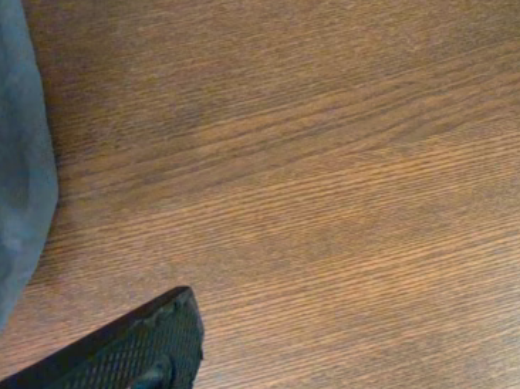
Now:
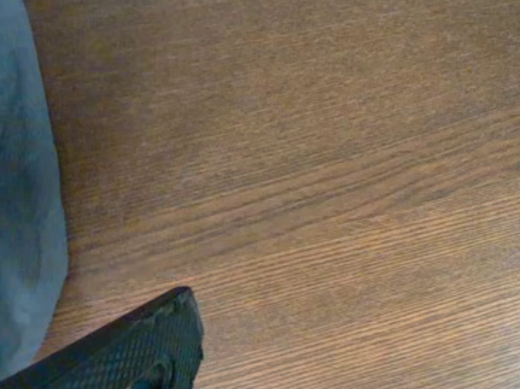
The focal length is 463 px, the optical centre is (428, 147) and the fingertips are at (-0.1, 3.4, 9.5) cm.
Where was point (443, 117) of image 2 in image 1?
[451, 46]
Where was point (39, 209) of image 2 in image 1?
[25, 135]
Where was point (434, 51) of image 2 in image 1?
out of view
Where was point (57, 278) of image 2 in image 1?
[48, 206]
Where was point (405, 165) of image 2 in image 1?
[410, 96]
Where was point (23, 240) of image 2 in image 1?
[10, 166]
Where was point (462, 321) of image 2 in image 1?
[466, 258]
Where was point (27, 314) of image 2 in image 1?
[18, 240]
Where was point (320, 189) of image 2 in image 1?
[320, 120]
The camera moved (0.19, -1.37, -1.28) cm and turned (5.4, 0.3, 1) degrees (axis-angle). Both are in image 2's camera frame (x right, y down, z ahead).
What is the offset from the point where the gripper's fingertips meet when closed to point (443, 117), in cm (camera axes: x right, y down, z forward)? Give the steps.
In image 1: (451, 46)
Lens distortion: small
Without the rotation = (451, 46) rotated by (-5.4, -0.3, -1) degrees = (447, 91)
Shift in y = 91 - 117 = -26 px
Pixels from centre = 91 - 147 = -56 px
Depth = (focal length * move down - pixels from centre * move ahead) / shift = (463 * (-1.37) - (-56) * (-1.28)) / (-26) = (-634.31 - 71.68) / (-26) = -705.99 / (-26) = 27.2 cm
Right of the camera = (x - centre x) * depth / focal length = (443 - 428) * 27.2 / 463 = 0.9 cm
Down from the camera = (y - centre y) * depth / focal length = (117 - 147) * 27.2 / 463 = -1.8 cm
Offset = (right, down, depth) - fingertips = (0.9, -1.8, 27.2) - (-0.1, 3.4, 9.5) = (1.0, -5.2, 17.7) cm
Is that point where the fingertips would close? no
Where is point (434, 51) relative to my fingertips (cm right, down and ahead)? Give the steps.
In image 1: out of view, so can't triangulate
Depth ≈ 28.3 cm
Right of the camera = (x - centre x) * depth / focal length = (434 - 428) * 28.3 / 463 = 0.4 cm
Down from the camera = (y - centre y) * depth / focal length = (51 - 147) * 28.3 / 463 = -5.9 cm
Offset = (right, down, depth) - fingertips = (0.4, -5.9, 28.3) - (-0.1, 3.4, 9.5) = (0.5, -9.3, 18.8) cm
Is that point where the fingertips would close? no
